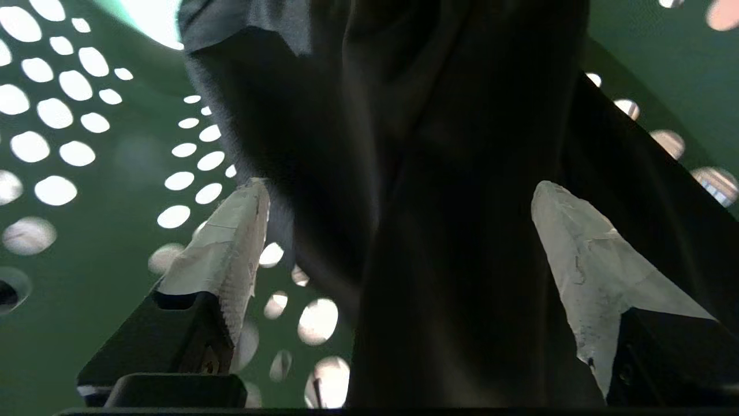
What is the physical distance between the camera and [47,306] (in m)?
0.17
